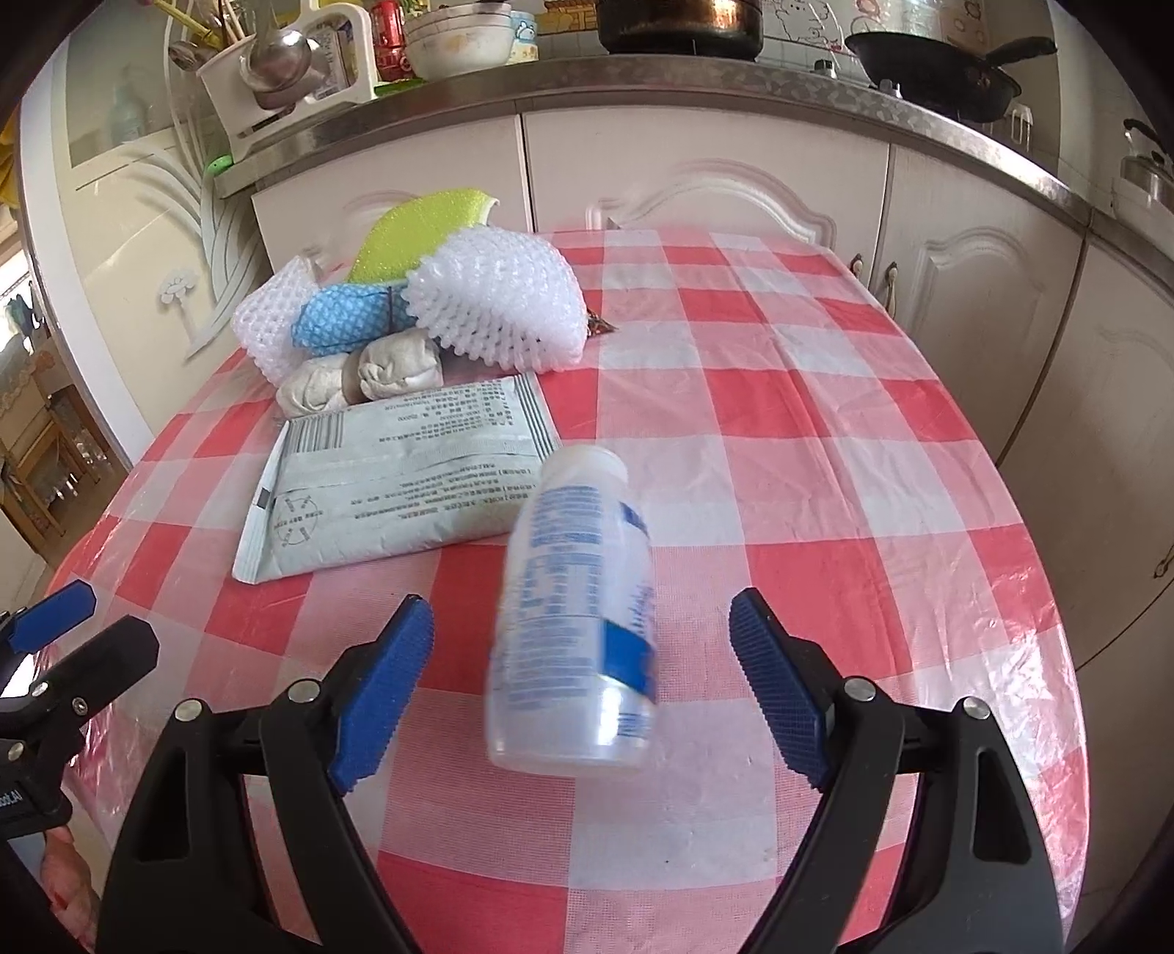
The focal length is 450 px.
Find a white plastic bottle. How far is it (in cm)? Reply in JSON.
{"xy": [580, 617], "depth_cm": 9.7}
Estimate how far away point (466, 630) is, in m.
0.139
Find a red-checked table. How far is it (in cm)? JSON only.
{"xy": [806, 455], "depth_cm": 18.1}
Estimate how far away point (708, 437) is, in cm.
19.3
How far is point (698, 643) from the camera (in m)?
0.130
